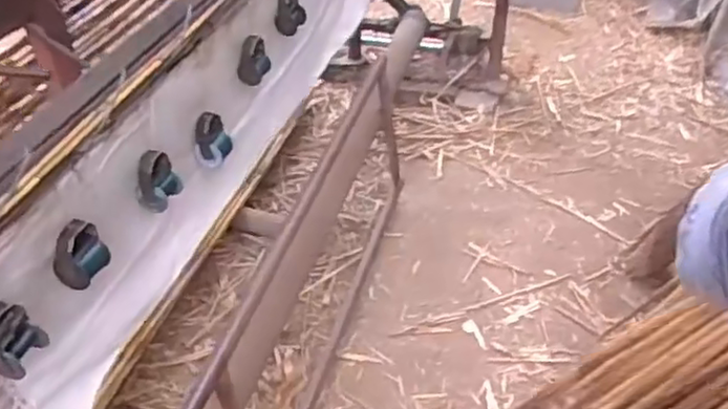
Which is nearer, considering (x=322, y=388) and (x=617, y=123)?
(x=322, y=388)

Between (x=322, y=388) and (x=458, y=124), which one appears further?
(x=458, y=124)

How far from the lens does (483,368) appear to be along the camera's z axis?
1.514 meters

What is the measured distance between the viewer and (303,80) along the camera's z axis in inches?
59.20

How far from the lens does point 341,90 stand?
2464mm

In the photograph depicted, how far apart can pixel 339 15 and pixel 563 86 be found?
3.411 feet

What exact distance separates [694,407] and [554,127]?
1.293 m

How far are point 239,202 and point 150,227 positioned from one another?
2.586 feet

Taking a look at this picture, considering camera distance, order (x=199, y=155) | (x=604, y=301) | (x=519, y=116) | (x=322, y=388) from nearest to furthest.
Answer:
(x=199, y=155)
(x=322, y=388)
(x=604, y=301)
(x=519, y=116)

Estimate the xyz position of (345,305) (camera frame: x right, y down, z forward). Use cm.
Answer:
(-4.0, 21.9, 157.0)

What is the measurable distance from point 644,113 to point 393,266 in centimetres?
113.5

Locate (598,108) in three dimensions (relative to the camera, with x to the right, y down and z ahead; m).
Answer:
(0.770, -0.315, 2.381)

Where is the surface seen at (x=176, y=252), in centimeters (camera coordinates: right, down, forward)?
(-28.4, 7.2, 109.8)

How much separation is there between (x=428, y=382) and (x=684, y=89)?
153.9 cm

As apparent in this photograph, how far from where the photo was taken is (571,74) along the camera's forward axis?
8.263 ft

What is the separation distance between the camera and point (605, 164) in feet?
6.912

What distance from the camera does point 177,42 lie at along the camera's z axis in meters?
0.950

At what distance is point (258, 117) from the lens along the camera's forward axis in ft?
4.307

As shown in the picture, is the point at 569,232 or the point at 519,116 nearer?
the point at 569,232

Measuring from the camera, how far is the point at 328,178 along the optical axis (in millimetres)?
1343

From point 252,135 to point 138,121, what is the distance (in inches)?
15.43

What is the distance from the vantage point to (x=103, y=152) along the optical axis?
0.846 meters

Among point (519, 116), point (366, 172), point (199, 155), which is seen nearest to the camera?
point (199, 155)
